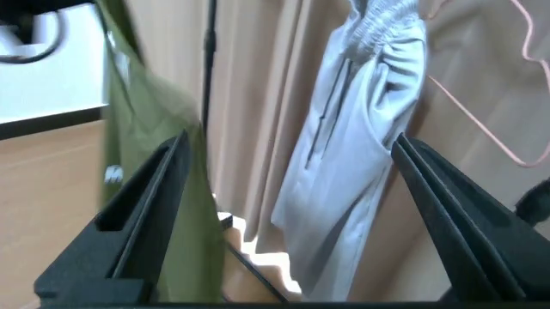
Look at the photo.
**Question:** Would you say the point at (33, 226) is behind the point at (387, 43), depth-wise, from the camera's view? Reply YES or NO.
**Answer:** YES

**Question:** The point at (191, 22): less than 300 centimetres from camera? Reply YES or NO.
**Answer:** YES

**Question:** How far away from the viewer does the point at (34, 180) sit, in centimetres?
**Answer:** approx. 125.5 centimetres

